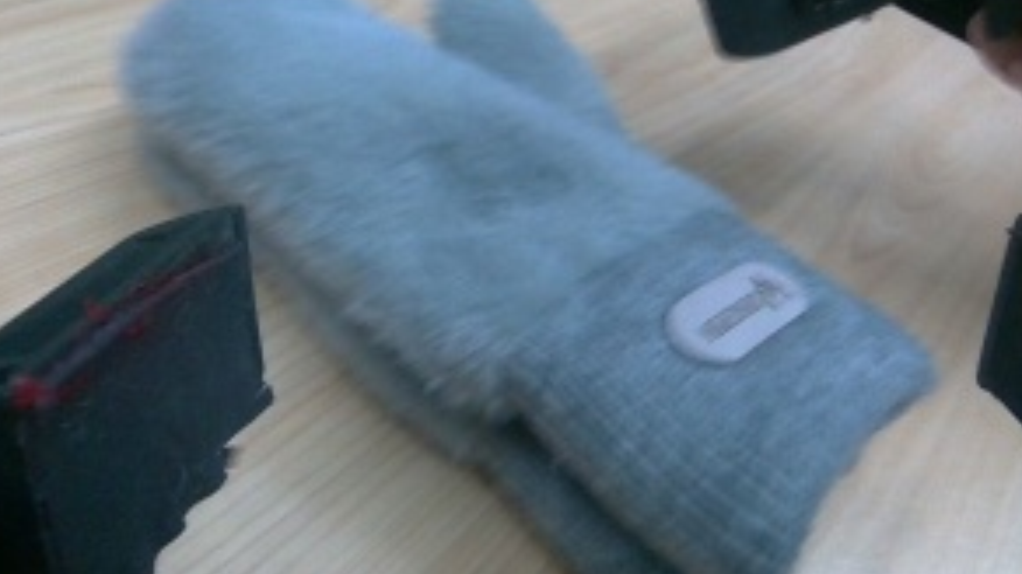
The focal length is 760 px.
Any idea how wide the grey mitten at <593, 313> is?

About 7.7cm.

what depth is the grey mitten at <593, 313> at

About 16.0cm.

